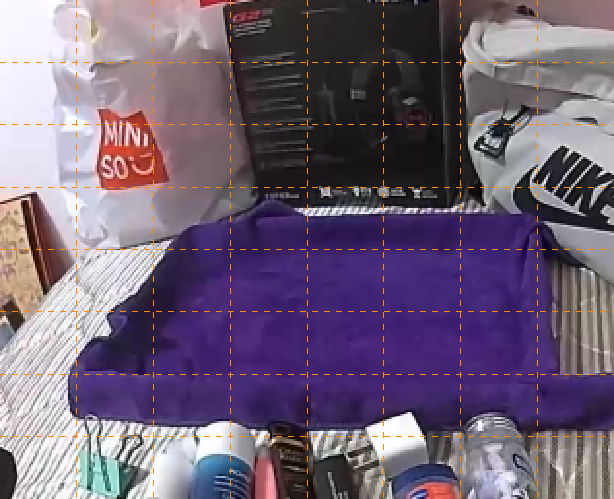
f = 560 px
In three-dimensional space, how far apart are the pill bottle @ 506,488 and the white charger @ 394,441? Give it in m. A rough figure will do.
Best guess: 0.07 m.

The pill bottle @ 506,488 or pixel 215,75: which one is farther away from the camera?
Probably pixel 215,75.

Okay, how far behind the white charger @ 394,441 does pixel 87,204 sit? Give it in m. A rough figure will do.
Around 0.33 m, I think.

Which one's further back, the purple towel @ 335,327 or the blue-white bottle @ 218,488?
It's the purple towel.

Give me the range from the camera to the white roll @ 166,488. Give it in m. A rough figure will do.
Estimated at 0.31 m.

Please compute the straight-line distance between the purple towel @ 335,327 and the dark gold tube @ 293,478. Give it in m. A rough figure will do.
Close to 0.15 m.

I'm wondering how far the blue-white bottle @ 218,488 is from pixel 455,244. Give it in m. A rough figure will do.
Somewhere around 0.29 m.

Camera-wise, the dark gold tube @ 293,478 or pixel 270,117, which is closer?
Closer: the dark gold tube @ 293,478

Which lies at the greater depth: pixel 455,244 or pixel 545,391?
My answer is pixel 455,244.

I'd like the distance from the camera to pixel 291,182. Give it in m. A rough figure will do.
It's about 0.61 m away.

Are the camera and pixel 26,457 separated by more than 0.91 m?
No.

